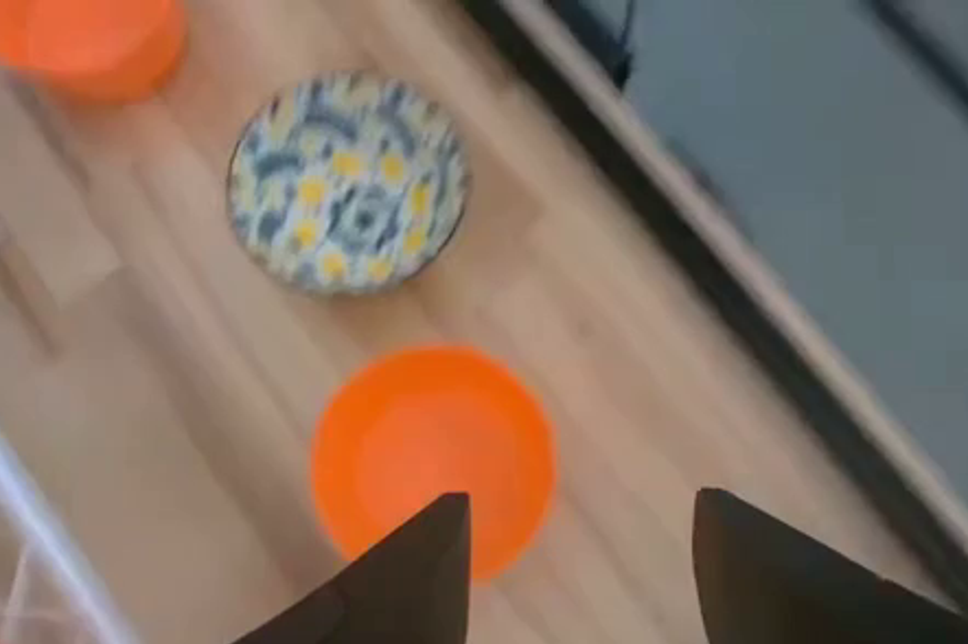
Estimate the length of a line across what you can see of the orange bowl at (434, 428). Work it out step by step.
Physical size ≈ 11.7 cm
Opposite edges: (317, 437), (552, 477)
Size in the image = √((552 − 317)² + (477 − 437)²) = 238 px
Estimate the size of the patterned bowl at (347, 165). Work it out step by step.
Physical size ≈ 12.1 cm
Opposite edges: (228, 182), (467, 182)
Size in the image = 467 − 228 = 239 px
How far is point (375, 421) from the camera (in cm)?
38.5
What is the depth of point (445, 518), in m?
0.092
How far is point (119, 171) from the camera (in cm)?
41.4
